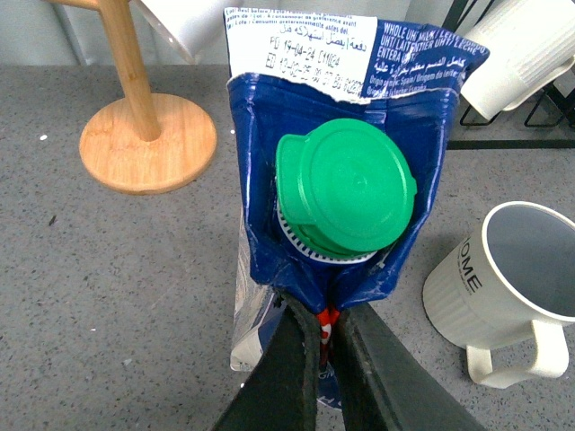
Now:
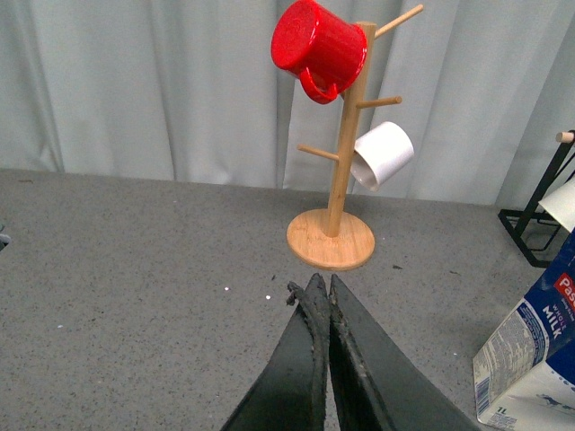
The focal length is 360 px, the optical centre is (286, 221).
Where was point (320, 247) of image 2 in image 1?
[128, 160]
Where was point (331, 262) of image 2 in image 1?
[145, 183]
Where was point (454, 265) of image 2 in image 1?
hidden
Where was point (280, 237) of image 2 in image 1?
[73, 149]
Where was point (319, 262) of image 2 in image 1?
[125, 185]
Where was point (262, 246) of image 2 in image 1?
[40, 168]
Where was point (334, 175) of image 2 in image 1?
[109, 40]
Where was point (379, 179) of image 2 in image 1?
[184, 41]
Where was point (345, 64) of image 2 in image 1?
out of view
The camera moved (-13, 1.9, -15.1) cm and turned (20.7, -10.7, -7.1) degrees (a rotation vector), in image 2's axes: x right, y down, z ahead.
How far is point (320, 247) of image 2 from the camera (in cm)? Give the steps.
In image 1: (128, 160)
Lens distortion: small
Corrected for the turn = (128, 160) rotated by (-20.7, 10.7, 7.1) degrees = (204, 277)
Parallax in x = 204 - 320 = -116 px
Pixels from centre = 204 - 286 = -82 px
Depth = (focal length * move right - pixels from centre * move ahead) / parallax = (360 * (-13) - (-82) * (-15.1)) / (-116) = (-4680 - 1238.2) / (-116) = -5918.2 / (-116) = 51.0 cm
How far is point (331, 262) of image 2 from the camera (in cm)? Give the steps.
In image 1: (145, 183)
Lens distortion: small
Corrected for the turn = (145, 183) rotated by (-20.7, 10.7, 7.1) degrees = (214, 301)
Parallax in x = 214 - 331 = -117 px
Pixels from centre = 214 - 286 = -72 px
Depth = (focal length * move right - pixels from centre * move ahead) / parallax = (360 * (-13) - (-72) * (-15.1)) / (-117) = (-4680 - 1087.2) / (-117) = -5767.2 / (-117) = 49.3 cm
